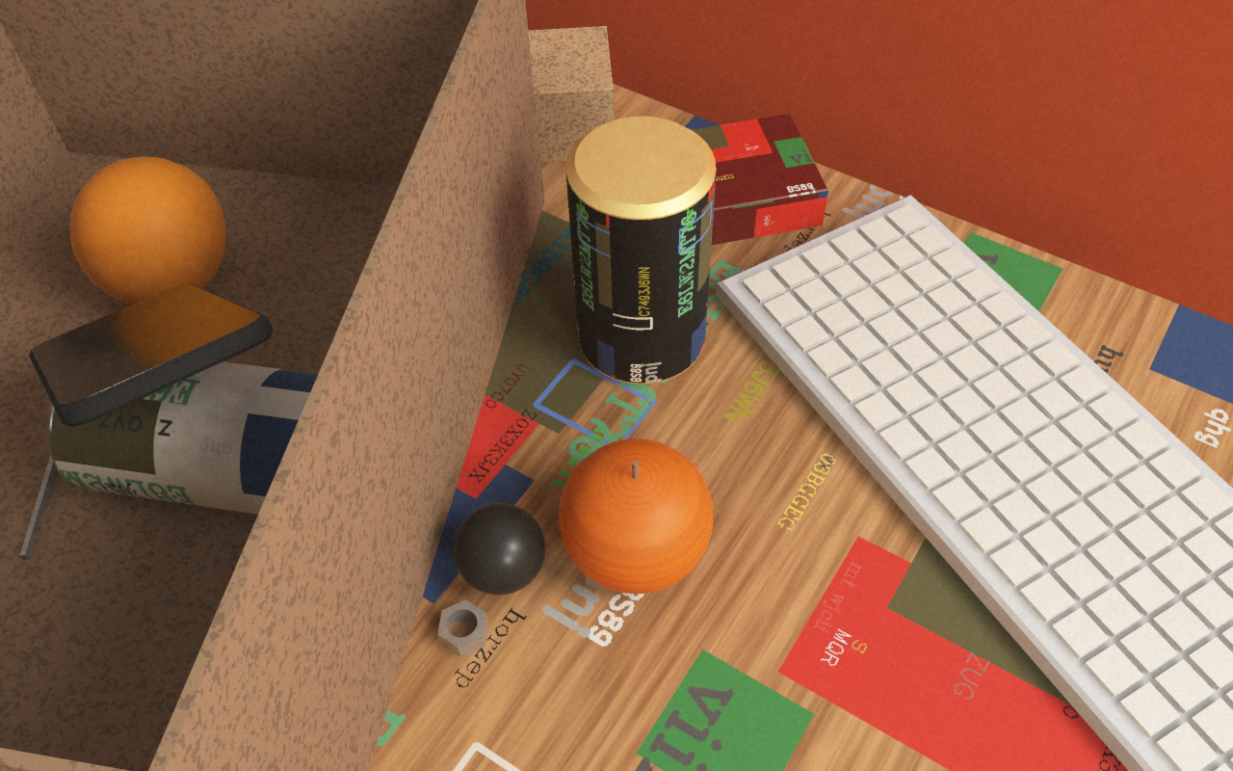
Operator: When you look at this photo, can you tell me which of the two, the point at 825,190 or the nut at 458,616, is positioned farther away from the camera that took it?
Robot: The point at 825,190
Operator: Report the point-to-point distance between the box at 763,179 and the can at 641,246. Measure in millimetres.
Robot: 159 mm
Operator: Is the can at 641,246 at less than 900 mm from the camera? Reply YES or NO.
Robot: YES
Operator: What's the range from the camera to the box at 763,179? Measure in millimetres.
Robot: 620 mm
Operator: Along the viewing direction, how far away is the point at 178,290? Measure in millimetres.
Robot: 525 mm
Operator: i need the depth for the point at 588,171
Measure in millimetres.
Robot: 487 mm
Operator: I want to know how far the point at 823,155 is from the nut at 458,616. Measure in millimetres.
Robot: 673 mm
